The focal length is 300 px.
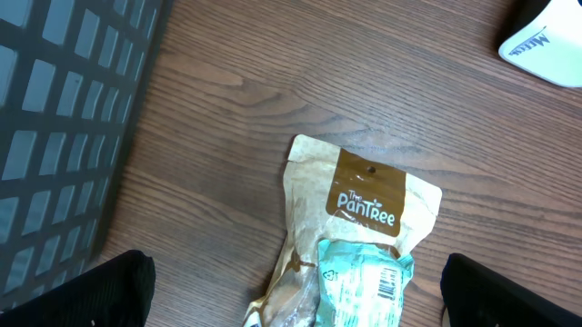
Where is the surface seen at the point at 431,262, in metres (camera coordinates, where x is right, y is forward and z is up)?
(0.139, 0.292, -0.097)

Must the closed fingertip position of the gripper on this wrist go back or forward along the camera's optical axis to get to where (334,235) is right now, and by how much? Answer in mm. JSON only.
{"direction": "forward", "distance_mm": 153}

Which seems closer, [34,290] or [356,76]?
[34,290]

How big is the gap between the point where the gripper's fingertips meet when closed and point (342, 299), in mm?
162

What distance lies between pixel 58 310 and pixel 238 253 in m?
0.240

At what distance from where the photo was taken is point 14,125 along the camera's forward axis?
139mm

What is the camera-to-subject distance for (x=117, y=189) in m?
0.289

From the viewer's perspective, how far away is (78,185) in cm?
20.5

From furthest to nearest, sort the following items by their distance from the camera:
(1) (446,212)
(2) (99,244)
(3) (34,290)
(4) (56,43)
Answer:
(1) (446,212) > (2) (99,244) > (3) (34,290) > (4) (56,43)

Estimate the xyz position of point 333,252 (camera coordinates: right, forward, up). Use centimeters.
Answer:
(3.4, 24.0, -7.2)

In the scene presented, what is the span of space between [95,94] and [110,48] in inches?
1.26

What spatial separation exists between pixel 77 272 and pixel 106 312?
212 mm

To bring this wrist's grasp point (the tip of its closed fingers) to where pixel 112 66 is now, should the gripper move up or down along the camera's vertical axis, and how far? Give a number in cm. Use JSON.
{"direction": "up", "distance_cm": 10.2}

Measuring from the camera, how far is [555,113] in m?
0.285

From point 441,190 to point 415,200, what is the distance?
35 millimetres

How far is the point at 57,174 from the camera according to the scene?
18.0 centimetres

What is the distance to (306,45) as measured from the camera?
0.285m

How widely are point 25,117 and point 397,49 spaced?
11.29 inches

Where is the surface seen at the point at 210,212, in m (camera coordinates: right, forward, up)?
(-0.080, 0.292, -0.047)

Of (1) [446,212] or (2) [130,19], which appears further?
(1) [446,212]

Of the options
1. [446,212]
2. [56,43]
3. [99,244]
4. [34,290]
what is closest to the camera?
[56,43]

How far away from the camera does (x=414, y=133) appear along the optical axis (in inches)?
11.31

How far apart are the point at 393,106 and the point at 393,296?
6.72 inches

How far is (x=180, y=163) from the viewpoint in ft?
0.953

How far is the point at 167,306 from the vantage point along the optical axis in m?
0.296

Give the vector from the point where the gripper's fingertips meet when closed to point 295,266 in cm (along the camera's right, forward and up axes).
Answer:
(0.4, 16.1, -5.5)

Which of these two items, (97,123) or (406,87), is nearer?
(97,123)
